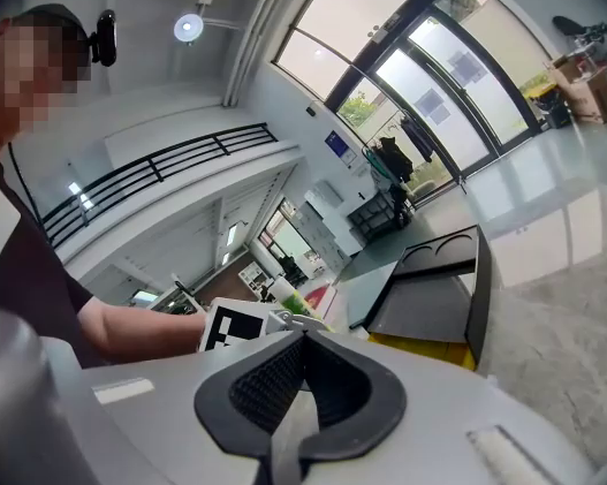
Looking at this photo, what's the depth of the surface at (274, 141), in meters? 3.768 m
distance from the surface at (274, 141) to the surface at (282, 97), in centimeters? 100.8 cm
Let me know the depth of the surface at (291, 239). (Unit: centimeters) 586.3 cm
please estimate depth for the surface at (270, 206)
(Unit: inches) 211.8 in
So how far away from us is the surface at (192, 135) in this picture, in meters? 2.915 m
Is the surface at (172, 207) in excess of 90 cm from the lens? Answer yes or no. yes
